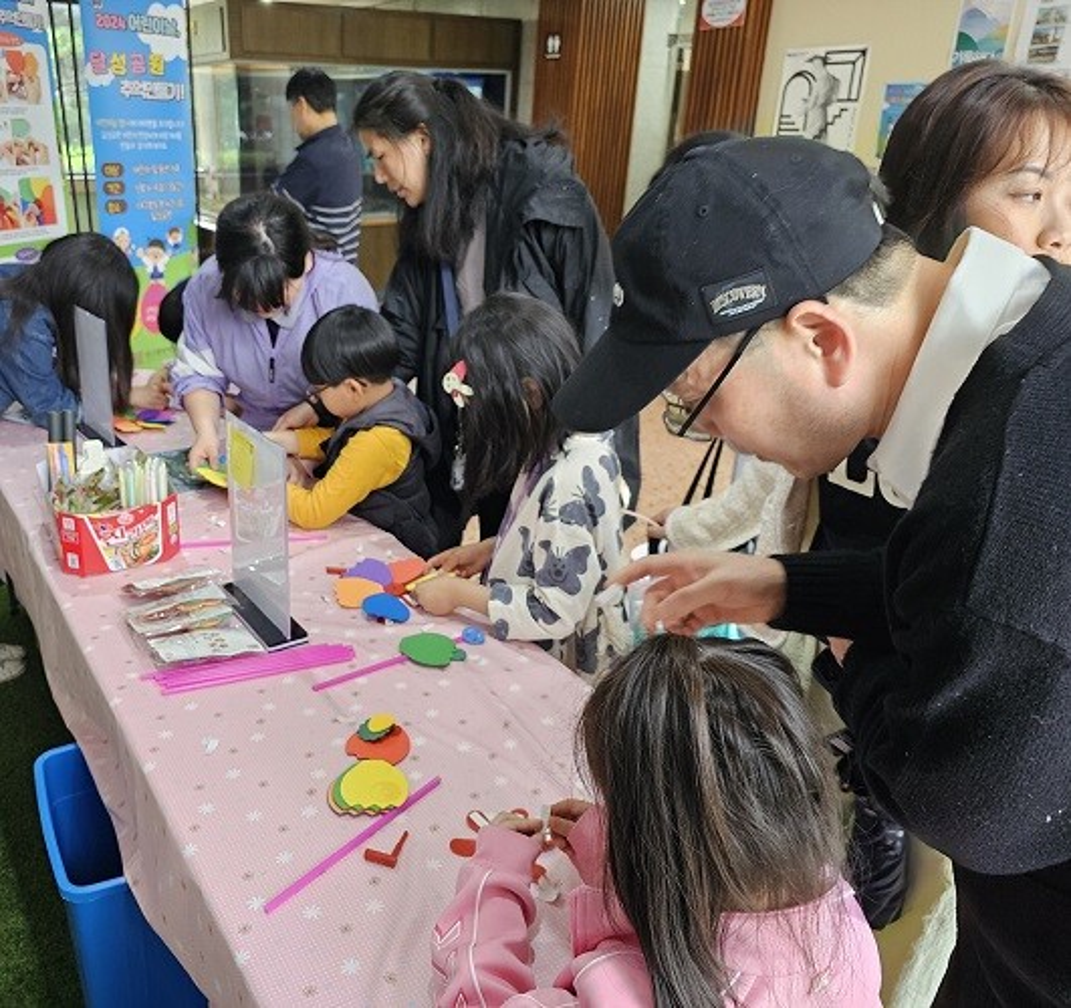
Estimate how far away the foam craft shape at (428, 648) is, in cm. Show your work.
Endpoints: (398, 647), (465, 653)
Physical size ≈ 10.2 cm
Apparent size = sqrt((465 - 398)^2 + (653 - 647)^2) = 67 px
Focal length ≈ 920 px
Distance from the camera = focal length * physical size / apparent size = 920 * 10.2 / 67 = 140.1 cm
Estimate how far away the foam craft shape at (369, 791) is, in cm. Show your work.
Endpoints: (329, 789), (410, 788)
Physical size ≈ 9.7 cm
Apparent size = sqrt((410 - 329)^2 + (789 - 788)^2) = 81 px
Distance from the camera = focal length * physical size / apparent size = 920 * 9.7 / 81 = 110.2 cm
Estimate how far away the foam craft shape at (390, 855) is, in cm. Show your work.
Endpoints: (363, 858), (408, 837)
Physical size ≈ 5.4 cm
Apparent size = sqrt((408 - 363)^2 + (858 - 837)^2) = 50 px
Distance from the camera = focal length * physical size / apparent size = 920 * 5.4 / 50 = 99.4 cm
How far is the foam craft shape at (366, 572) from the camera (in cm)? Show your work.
Endpoints: (346, 568), (392, 582)
Physical size ≈ 8.3 cm
Apparent size = sqrt((392 - 346)^2 + (582 - 568)^2) = 48 px
Distance from the camera = focal length * physical size / apparent size = 920 * 8.3 / 48 = 159.1 cm
